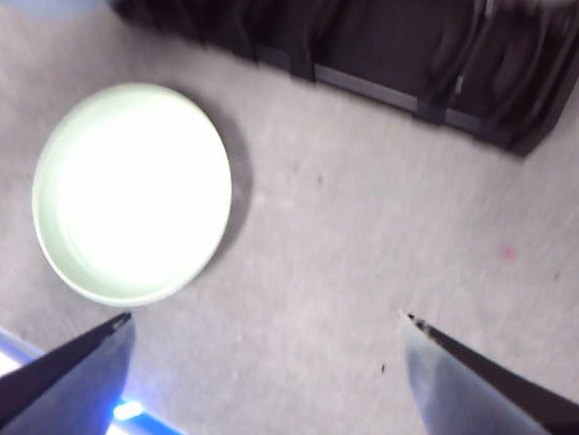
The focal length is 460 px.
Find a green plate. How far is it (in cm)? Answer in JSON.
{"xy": [131, 191], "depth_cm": 44.7}
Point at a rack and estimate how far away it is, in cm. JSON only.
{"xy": [401, 43], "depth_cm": 38.7}
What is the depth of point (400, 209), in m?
0.382
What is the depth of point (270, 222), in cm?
41.0
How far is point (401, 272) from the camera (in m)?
0.377
